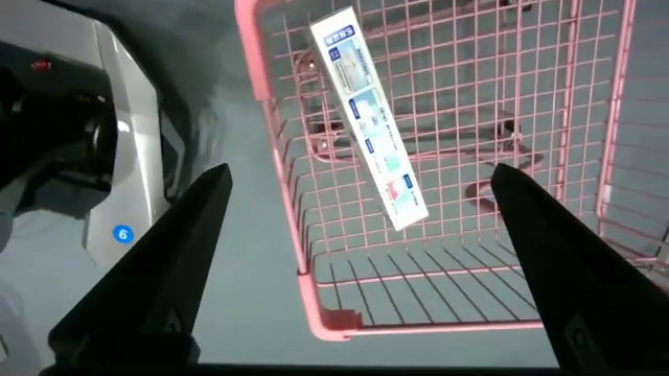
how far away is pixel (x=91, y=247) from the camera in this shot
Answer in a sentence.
Pixel (x=91, y=247) sits 0.879 m from the camera.
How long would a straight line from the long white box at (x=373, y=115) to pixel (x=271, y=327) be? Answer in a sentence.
The distance of the long white box at (x=373, y=115) from pixel (x=271, y=327) is about 1.124 m.
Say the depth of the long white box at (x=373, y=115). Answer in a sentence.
From the viewpoint of this photo, the long white box at (x=373, y=115) is 0.323 m away.
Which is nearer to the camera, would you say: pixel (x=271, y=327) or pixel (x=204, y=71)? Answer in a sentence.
Looking at pixel (x=271, y=327) and pixel (x=204, y=71), what sits nearer the lens is pixel (x=204, y=71).
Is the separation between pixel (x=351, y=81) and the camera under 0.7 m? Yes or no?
yes
